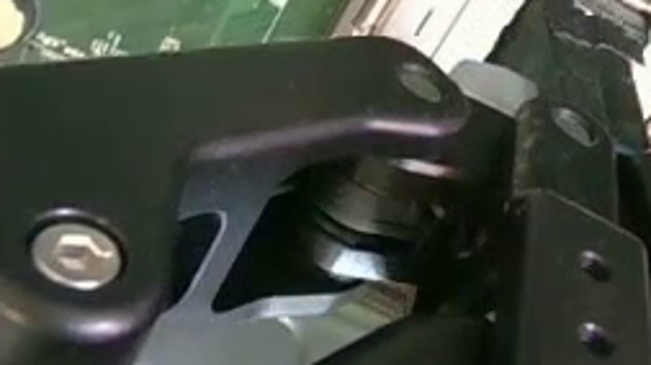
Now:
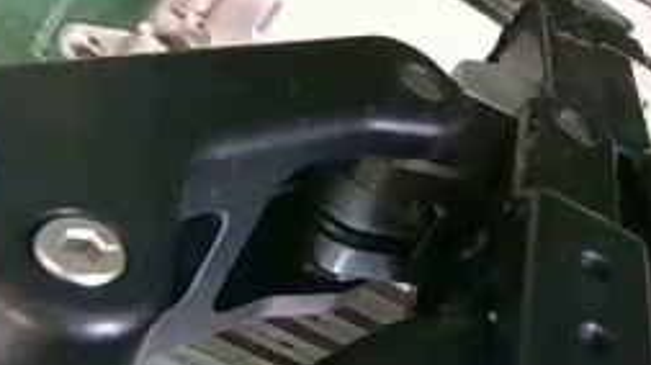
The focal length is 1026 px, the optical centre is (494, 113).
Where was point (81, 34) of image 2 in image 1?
hidden
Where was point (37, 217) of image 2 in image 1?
on the gripper
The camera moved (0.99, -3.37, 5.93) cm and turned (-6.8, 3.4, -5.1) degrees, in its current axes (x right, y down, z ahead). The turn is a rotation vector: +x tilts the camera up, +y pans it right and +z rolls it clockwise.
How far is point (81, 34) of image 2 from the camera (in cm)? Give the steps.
In image 1: hidden, so can't triangulate
Depth by eye ≈ 17.5 cm
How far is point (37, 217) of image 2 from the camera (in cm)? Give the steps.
In image 1: it moves with the camera, so can't triangulate
Depth by eye ≈ 7.0 cm
